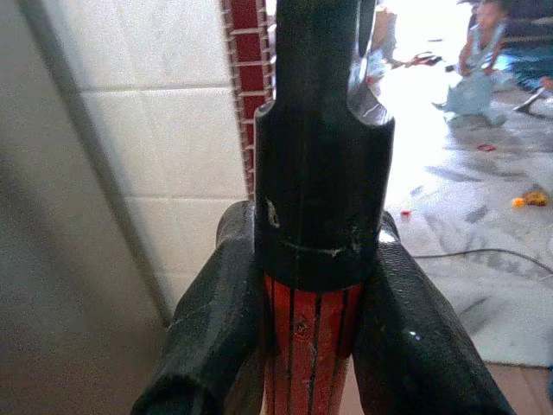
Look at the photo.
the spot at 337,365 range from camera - 3 inches.
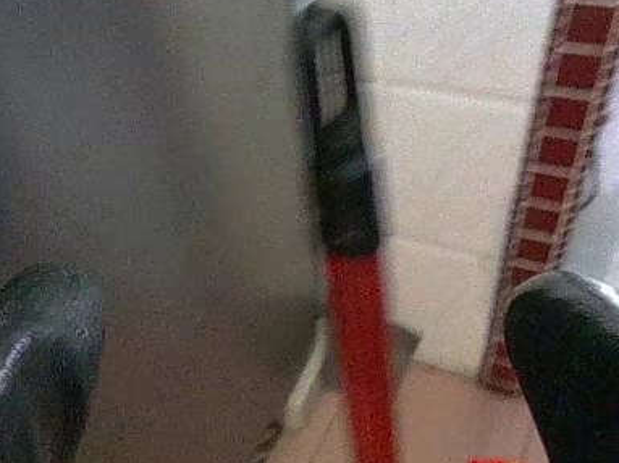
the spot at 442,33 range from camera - 31 inches.
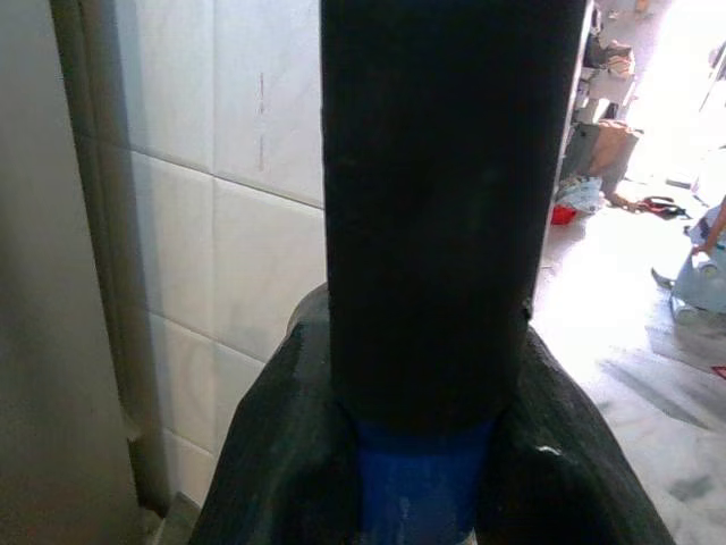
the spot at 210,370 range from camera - 25 inches.
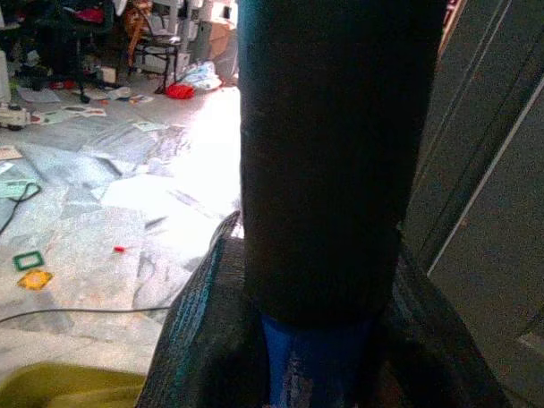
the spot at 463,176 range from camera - 17 inches.
